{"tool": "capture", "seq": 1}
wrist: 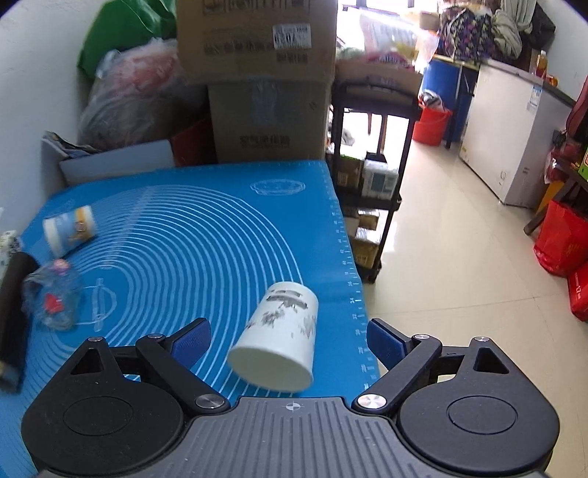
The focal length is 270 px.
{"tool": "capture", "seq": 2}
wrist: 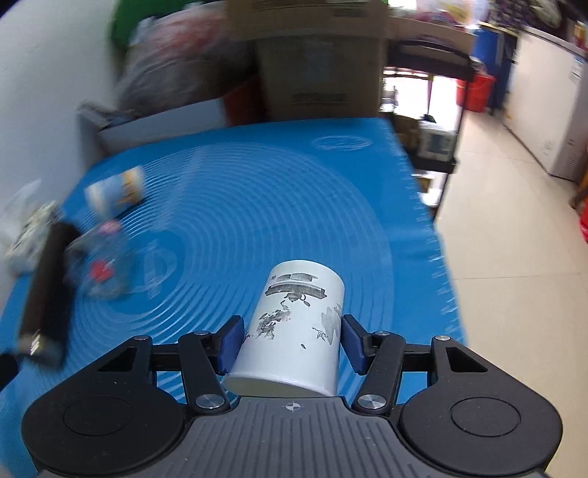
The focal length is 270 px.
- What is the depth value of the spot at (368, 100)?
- 46.5 cm
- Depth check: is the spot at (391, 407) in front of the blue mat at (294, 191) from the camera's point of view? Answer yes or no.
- yes
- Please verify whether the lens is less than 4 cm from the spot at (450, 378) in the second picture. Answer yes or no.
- no
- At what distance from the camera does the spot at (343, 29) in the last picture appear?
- 30.4 cm
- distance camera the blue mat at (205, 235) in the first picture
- 36.0 cm
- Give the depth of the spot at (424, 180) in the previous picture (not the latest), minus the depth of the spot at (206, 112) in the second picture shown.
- 93.8 cm
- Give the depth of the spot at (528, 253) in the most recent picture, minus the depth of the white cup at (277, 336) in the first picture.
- 54.3 cm
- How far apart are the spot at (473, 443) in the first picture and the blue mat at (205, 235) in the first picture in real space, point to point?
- 36.5 cm
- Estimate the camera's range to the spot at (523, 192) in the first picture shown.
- 119.0 cm
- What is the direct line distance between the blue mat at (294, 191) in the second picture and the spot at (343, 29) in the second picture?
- 27.6 cm
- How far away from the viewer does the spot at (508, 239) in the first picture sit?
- 105.7 cm
